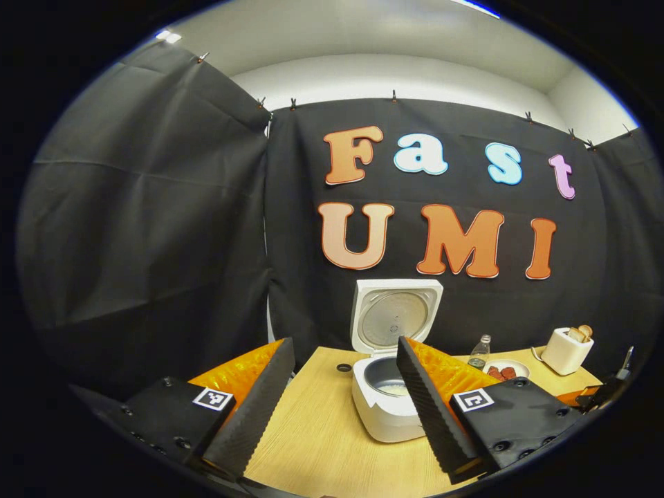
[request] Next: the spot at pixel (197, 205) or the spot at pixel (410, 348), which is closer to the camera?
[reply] It looks like the spot at pixel (410, 348) is nearer.
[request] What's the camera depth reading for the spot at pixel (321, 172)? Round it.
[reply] Somewhere near 0.96 meters.
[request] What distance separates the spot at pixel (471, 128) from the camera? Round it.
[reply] Approximately 0.75 meters.
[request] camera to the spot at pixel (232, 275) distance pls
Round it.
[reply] It's 0.84 meters away.
